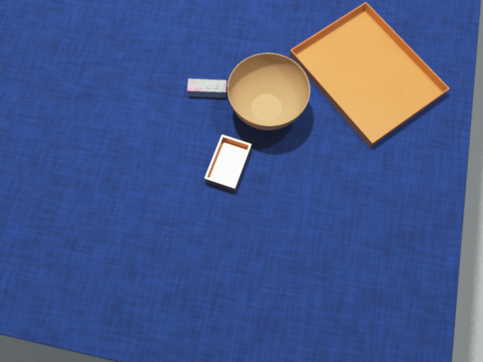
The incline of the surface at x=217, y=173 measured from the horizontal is 0 deg.
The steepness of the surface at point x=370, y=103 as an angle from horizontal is 0 deg.
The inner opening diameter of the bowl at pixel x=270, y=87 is 14 cm.
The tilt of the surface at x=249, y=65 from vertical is 16 deg.
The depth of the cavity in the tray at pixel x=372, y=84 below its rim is 2 cm.
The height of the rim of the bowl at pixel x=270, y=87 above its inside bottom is 7 cm.
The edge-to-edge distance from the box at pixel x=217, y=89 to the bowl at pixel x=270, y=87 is 2 cm.
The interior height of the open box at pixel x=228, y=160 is 2 cm.
